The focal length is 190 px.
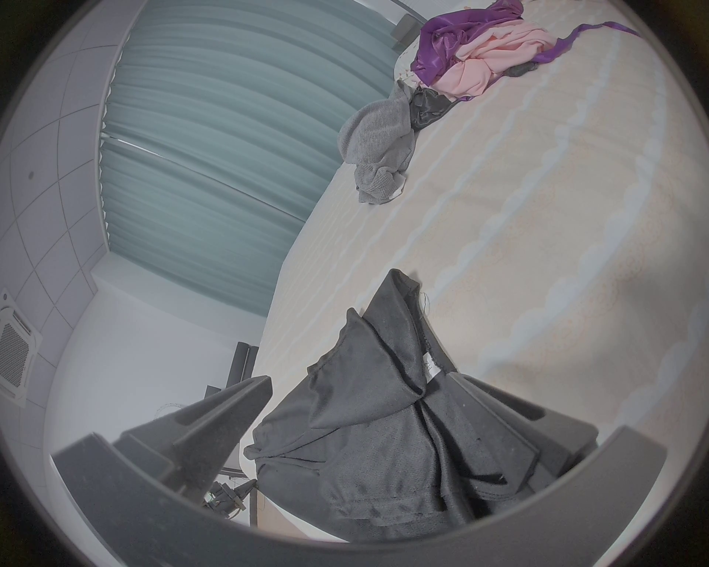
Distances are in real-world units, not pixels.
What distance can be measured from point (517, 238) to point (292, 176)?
1.607 m

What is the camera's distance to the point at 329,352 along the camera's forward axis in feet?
0.876

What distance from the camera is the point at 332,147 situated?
1.232 metres

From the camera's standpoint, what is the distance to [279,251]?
1847 millimetres

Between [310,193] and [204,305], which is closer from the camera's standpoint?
[310,193]

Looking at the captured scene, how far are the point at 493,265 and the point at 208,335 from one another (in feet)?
8.864

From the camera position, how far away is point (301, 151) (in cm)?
123.3

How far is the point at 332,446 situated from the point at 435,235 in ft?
0.865

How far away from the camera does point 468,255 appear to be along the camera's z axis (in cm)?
14.7

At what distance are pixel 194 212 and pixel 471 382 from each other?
7.083 feet

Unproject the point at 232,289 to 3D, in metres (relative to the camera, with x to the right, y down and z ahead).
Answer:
(-1.506, 0.080, 2.108)

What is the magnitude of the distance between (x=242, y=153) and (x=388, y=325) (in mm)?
1702

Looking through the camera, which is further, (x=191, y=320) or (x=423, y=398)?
(x=191, y=320)

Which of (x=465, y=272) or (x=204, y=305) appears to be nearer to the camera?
(x=465, y=272)

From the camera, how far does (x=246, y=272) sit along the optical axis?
1.970 m

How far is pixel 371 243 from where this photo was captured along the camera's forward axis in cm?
30.2

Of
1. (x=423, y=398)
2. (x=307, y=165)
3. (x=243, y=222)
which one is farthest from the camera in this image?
(x=243, y=222)

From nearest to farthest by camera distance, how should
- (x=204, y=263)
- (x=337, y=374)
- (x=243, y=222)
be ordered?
(x=337, y=374) → (x=243, y=222) → (x=204, y=263)

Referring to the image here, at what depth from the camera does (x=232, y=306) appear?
7.607ft

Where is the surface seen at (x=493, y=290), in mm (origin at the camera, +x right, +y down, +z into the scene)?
(100, 5, 119)

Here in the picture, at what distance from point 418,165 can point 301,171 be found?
1371 millimetres

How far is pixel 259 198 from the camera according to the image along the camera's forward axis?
144.8cm

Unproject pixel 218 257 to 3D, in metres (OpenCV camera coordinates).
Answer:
(-1.458, -0.281, 1.769)
